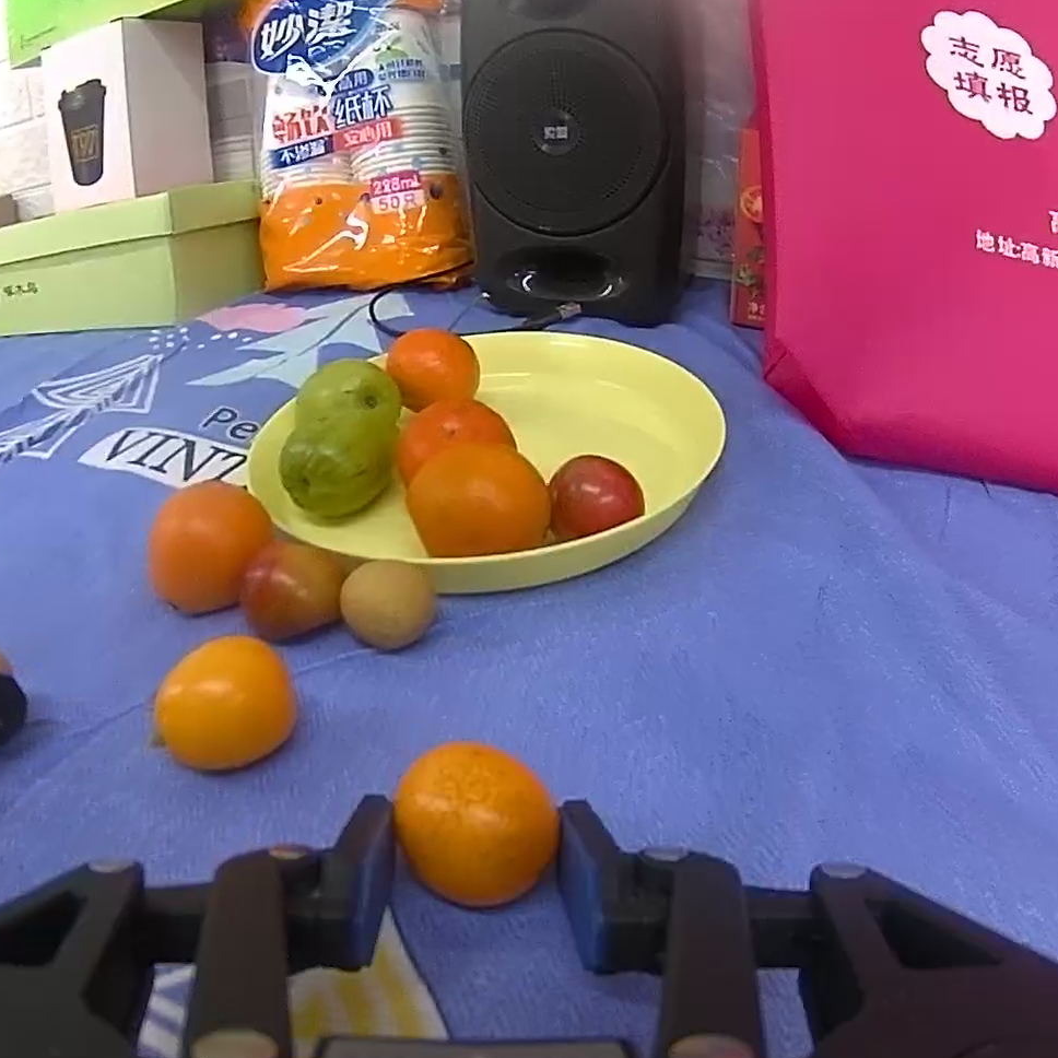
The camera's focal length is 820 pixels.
Let's figure out how wide the mandarin is. No need to be exact.
Answer:
3 centimetres.
Quick one: depth of the mandarin? No need to be exact.
Answer:
13 centimetres.
